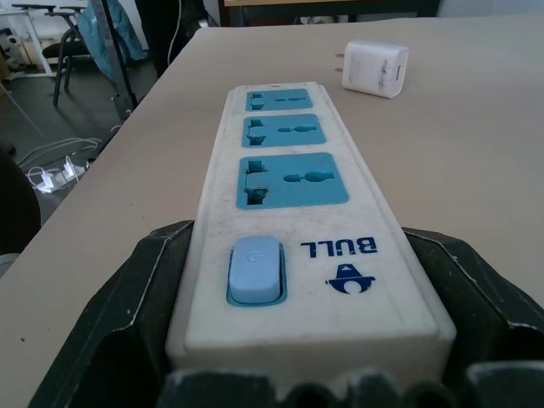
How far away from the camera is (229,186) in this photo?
0.109 m

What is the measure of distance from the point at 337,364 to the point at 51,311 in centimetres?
11.3

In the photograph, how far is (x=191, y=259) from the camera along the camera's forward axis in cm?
8.1

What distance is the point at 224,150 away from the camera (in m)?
0.132

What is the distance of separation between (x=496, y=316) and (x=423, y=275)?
0.017 metres

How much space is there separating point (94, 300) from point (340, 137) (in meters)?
0.106

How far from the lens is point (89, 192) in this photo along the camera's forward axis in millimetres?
190

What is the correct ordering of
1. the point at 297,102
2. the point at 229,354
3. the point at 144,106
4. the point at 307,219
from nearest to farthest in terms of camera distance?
the point at 229,354
the point at 307,219
the point at 297,102
the point at 144,106

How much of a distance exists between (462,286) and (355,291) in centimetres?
2.0

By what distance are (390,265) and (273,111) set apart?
10.5 cm

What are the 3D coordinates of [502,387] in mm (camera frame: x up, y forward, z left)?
(-27, 51, -34)

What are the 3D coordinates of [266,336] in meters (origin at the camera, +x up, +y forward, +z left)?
(-0.025, 0.064, 0.001)

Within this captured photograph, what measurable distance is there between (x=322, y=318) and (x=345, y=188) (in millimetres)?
48

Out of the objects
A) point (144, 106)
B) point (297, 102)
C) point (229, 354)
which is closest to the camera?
point (229, 354)

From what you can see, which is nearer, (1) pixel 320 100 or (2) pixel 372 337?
(2) pixel 372 337

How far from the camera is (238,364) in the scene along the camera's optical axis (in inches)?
2.49

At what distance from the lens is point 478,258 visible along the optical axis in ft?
0.227

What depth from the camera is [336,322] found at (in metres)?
0.066

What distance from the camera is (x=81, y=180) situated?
0.200 metres

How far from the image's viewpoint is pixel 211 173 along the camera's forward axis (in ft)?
0.389

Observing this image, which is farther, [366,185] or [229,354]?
[366,185]

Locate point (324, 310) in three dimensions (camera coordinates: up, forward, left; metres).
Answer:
(-0.021, 0.068, -0.010)

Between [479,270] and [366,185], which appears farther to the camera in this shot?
[366,185]
